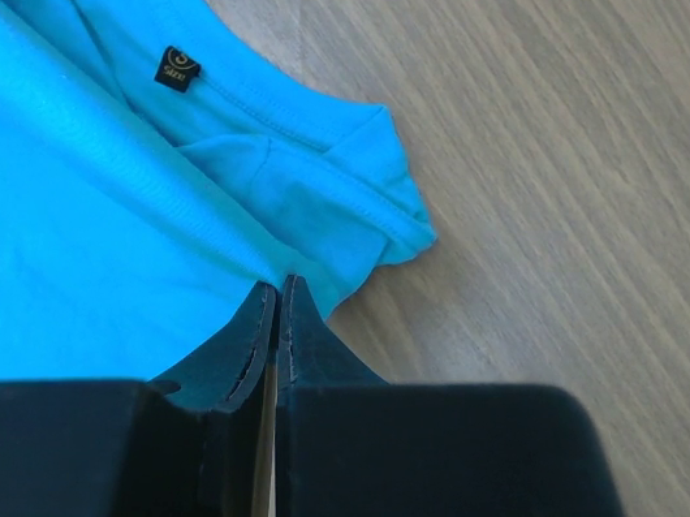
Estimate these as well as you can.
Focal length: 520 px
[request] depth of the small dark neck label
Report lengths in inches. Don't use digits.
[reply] eight inches
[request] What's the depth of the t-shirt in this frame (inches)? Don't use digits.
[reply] nine inches
